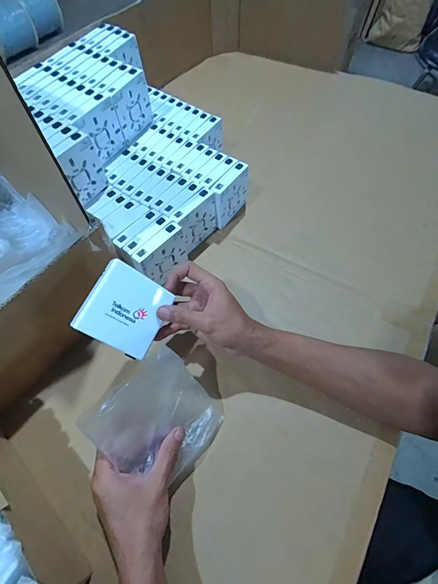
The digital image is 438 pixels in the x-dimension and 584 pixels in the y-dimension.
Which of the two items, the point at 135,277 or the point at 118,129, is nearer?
the point at 135,277

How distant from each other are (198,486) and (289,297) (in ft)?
0.957

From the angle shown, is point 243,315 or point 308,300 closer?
point 243,315

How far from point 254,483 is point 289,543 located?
0.067m

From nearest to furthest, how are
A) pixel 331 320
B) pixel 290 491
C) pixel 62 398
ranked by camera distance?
pixel 290 491, pixel 62 398, pixel 331 320

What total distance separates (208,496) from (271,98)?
2.628 ft

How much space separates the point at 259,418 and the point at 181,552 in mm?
164

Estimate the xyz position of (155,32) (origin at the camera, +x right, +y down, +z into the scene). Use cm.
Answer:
(-14.8, -60.5, 71.1)

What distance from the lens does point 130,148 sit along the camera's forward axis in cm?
55.4

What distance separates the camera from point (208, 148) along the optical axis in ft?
1.788

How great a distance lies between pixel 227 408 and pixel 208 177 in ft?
1.187

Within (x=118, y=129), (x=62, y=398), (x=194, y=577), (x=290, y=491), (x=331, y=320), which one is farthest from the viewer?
(x=118, y=129)

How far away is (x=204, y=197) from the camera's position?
1.615ft

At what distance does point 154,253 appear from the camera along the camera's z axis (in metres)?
0.444

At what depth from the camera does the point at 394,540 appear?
1.209 feet

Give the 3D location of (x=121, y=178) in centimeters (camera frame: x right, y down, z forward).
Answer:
(-16.4, -19.2, 51.5)

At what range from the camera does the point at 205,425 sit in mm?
373

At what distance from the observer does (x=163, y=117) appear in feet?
1.950

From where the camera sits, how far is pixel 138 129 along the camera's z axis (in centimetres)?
56.6

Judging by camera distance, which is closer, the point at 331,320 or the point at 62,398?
the point at 62,398

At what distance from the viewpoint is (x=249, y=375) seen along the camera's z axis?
1.410 feet

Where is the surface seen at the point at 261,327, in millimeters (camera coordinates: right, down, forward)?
(53, 43, 378)

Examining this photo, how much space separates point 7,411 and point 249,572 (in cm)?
35.0
